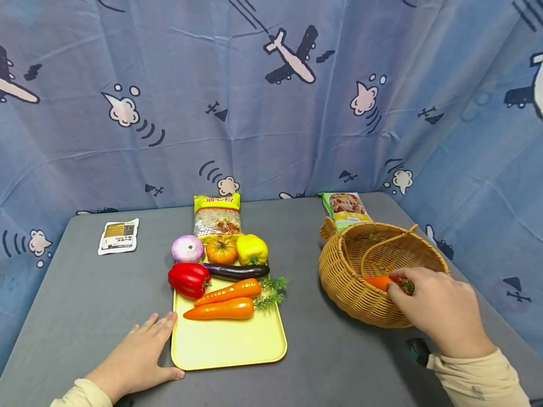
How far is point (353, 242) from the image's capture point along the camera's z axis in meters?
0.723

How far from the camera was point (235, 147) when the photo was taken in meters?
0.740

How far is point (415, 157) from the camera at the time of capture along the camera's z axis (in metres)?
0.833

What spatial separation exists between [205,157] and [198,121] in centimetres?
11.7

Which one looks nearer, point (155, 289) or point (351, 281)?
point (351, 281)

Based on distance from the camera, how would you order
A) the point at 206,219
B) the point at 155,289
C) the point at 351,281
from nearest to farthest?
the point at 351,281, the point at 155,289, the point at 206,219

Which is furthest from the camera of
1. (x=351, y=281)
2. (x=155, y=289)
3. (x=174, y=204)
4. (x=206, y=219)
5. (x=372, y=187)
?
(x=372, y=187)

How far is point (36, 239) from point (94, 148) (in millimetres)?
289

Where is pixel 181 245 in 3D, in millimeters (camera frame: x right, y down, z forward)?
(-214, 110, 620)

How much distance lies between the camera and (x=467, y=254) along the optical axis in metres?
0.731

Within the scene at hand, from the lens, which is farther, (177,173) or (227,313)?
(177,173)

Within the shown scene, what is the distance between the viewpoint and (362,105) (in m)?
0.743

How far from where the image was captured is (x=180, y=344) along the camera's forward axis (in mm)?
504

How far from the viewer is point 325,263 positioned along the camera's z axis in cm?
59.8

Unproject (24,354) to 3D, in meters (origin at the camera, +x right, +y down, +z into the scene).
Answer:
(-0.479, 0.326, 0.457)

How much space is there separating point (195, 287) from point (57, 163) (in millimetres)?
509

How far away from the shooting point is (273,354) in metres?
0.517

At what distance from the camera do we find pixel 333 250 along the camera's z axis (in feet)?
1.928

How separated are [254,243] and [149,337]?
30.7cm

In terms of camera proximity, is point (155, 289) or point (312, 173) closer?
point (155, 289)

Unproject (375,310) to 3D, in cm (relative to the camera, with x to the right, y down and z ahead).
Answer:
(18.4, 21.4, 52.3)

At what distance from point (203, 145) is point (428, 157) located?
2.006 ft

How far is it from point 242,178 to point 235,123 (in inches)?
7.31
